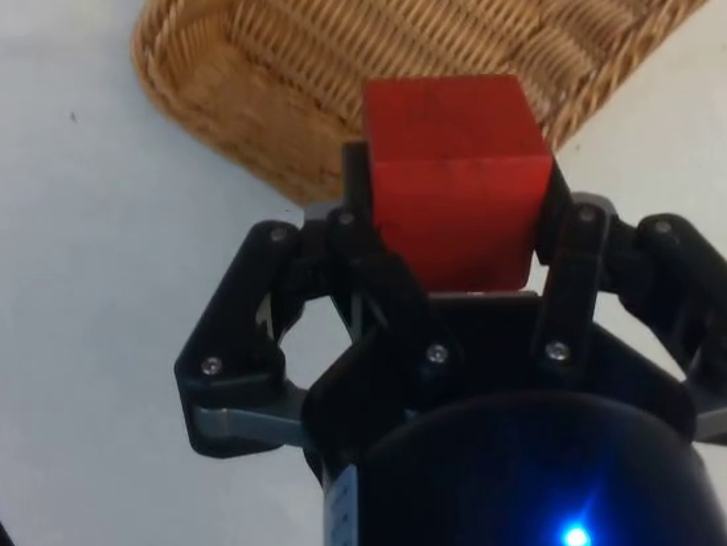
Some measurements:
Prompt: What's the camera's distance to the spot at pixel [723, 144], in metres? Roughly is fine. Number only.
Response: 0.46

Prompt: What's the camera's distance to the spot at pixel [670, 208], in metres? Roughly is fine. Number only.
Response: 0.48

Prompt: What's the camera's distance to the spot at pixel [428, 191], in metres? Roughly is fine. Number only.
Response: 0.19

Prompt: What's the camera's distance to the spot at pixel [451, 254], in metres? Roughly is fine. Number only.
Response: 0.20

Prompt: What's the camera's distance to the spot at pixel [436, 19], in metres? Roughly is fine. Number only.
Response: 0.40

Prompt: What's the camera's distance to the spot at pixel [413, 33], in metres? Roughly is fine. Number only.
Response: 0.41

